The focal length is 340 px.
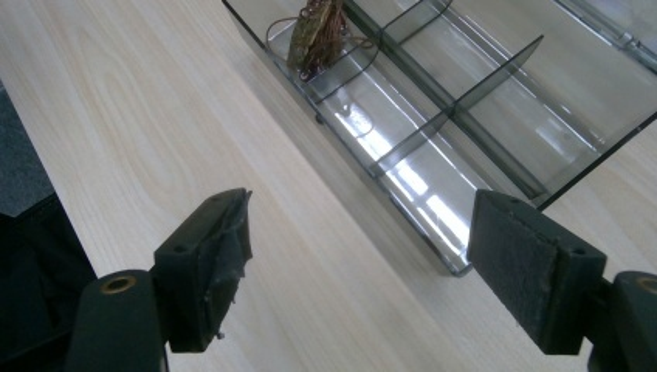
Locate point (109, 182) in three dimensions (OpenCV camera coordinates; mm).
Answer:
(-137, -2, 210)

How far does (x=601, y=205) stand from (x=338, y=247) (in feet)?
0.455

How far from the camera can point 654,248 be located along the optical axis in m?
0.166

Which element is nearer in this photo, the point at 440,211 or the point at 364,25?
the point at 440,211

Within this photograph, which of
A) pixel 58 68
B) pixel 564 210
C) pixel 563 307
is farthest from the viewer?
pixel 58 68

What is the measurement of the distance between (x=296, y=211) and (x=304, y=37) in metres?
0.099

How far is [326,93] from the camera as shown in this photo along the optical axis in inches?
8.05

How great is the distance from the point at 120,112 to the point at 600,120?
0.289 m

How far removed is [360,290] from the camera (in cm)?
17.6

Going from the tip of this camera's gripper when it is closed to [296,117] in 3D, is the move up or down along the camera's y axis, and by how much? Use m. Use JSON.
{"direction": "up", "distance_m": 0.048}

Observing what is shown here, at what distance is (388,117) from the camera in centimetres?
19.8

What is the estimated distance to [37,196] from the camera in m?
0.916

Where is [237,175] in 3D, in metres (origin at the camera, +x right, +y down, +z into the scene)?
(-0.053, -0.006, 0.200)

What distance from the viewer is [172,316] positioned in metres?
0.068

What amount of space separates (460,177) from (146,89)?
20.7cm

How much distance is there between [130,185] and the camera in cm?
20.8

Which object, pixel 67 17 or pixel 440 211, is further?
pixel 67 17

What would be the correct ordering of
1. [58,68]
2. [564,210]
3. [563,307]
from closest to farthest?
[563,307] < [564,210] < [58,68]

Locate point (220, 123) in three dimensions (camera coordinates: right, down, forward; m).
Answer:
(-0.067, -0.039, 0.211)

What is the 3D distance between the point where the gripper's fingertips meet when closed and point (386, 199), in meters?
0.078

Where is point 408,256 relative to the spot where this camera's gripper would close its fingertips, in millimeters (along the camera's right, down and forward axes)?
(34, 31, 65)

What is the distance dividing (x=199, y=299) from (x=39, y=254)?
0.337 meters

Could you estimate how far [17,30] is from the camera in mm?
251

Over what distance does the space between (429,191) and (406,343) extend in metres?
0.079

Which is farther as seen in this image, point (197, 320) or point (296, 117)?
point (296, 117)

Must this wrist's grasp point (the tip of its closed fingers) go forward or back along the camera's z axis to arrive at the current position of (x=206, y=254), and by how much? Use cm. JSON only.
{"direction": "back", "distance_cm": 4.2}

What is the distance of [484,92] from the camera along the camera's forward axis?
187 millimetres
